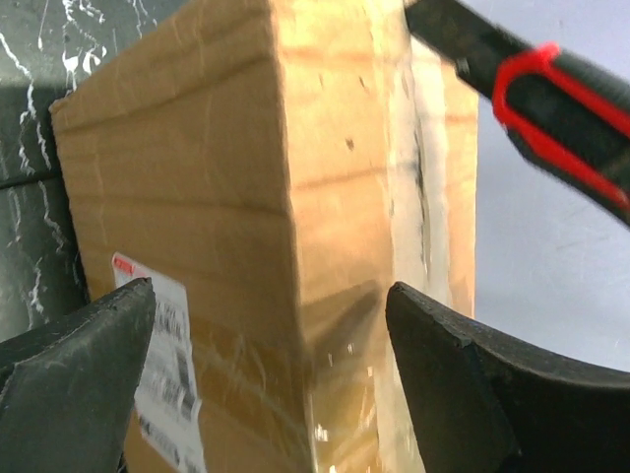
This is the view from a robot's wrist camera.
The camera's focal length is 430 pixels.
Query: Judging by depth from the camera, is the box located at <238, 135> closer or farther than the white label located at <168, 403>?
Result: closer
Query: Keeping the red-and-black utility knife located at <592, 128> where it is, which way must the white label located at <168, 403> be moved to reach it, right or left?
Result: right
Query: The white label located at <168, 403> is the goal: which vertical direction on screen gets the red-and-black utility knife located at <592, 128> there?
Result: down
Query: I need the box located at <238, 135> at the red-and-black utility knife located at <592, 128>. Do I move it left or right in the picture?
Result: right
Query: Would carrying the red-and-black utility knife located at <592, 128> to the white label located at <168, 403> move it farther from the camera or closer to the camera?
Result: farther
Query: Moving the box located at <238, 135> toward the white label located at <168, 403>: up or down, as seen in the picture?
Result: down
